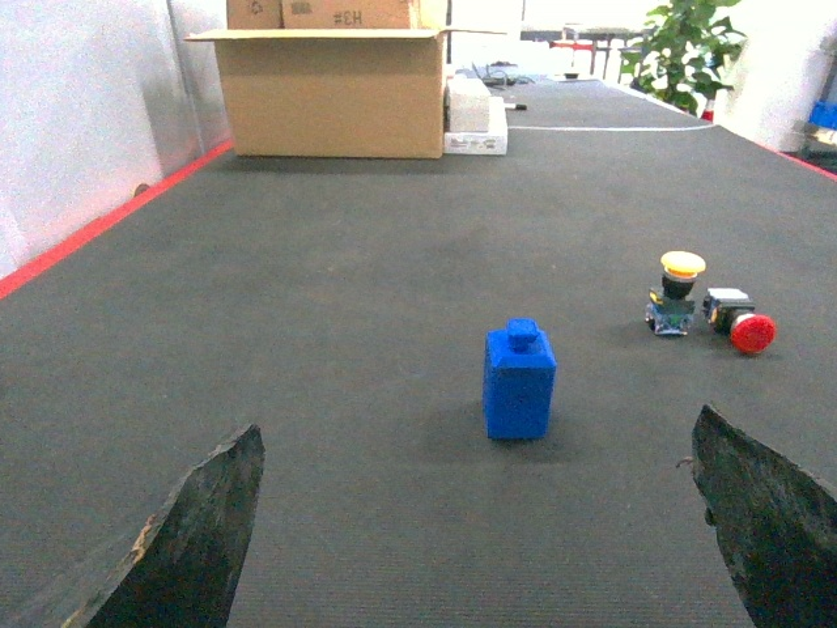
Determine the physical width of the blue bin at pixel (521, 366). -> 4.9 cm
